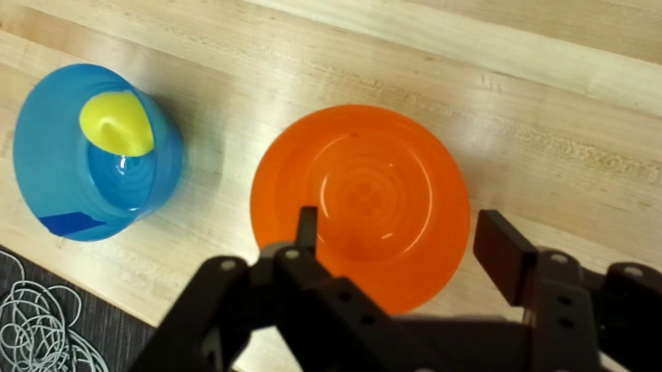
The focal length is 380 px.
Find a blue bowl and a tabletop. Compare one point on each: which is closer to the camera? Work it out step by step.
Blue bowl: pixel (48, 160), depth ≈ 28.0 cm
Tabletop: pixel (528, 98), depth ≈ 22.9 cm
Compare the depths: 22.9 < 28.0
Closer to the camera: tabletop
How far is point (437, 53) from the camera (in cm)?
24.2
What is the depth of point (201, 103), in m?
0.283
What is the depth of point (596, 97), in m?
0.221
